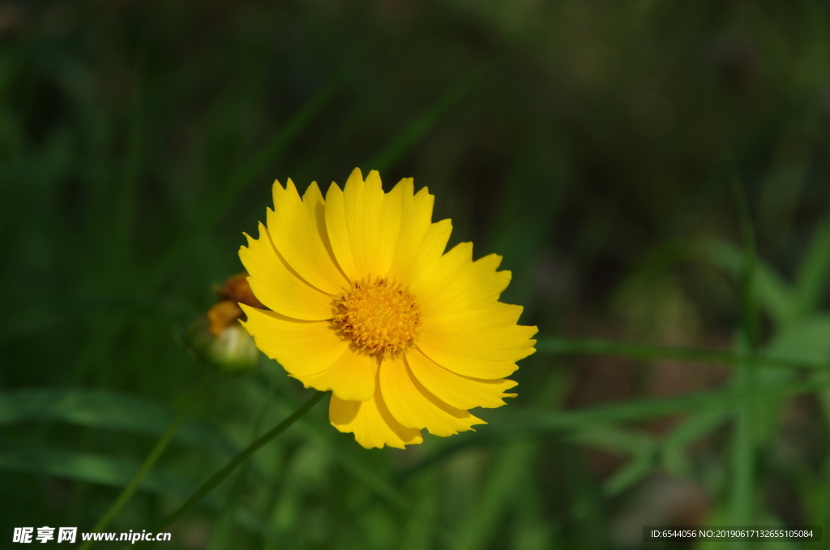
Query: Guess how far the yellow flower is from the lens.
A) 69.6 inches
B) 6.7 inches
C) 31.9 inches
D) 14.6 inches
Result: B
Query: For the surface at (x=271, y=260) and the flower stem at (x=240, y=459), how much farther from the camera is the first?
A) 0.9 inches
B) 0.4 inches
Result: A
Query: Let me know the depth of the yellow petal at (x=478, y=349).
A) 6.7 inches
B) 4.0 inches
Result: A
